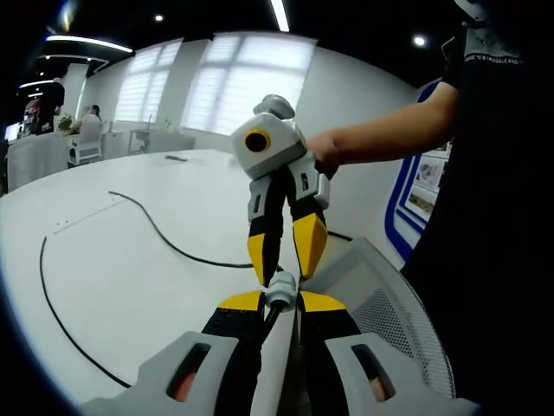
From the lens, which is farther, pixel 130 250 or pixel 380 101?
pixel 380 101

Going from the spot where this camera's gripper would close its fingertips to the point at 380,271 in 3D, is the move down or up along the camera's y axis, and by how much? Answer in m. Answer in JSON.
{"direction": "down", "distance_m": 0.036}

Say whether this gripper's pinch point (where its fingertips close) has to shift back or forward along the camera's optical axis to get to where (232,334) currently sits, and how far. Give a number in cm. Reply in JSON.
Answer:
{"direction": "back", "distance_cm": 5.0}

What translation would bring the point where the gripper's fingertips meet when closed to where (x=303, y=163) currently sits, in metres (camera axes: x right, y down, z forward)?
(0.023, -0.110, 0.081)

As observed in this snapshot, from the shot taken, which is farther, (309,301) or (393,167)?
(393,167)

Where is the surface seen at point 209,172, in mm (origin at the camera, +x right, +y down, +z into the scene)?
(-423, -226, 1025)

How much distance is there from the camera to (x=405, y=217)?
1693 millimetres

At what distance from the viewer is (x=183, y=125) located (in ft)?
8.242

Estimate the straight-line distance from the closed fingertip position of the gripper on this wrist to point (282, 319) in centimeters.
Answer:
20.8

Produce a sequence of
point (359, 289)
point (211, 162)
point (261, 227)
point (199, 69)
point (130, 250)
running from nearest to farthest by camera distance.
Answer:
point (261, 227) → point (359, 289) → point (130, 250) → point (211, 162) → point (199, 69)

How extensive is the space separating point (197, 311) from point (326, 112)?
2472 millimetres

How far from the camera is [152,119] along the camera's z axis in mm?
2548

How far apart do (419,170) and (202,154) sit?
225.6 cm

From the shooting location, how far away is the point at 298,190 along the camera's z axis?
182 millimetres

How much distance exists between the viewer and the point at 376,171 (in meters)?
2.185

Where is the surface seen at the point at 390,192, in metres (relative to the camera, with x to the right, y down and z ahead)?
(1.540, -0.236, 2.203)

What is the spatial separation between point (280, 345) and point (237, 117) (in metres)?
2.705

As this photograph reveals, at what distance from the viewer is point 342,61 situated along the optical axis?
181.2 cm

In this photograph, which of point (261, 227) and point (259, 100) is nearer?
point (261, 227)

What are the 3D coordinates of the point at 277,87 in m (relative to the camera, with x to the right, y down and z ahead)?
(-0.033, -1.689, 2.140)

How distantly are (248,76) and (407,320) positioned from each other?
2.941 meters

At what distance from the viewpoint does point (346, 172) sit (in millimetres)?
2284

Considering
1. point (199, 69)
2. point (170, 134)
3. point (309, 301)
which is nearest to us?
point (309, 301)

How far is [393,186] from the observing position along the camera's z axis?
2174mm

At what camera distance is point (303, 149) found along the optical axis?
196 mm

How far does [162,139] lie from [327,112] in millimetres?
1979

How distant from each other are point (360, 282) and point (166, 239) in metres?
0.414
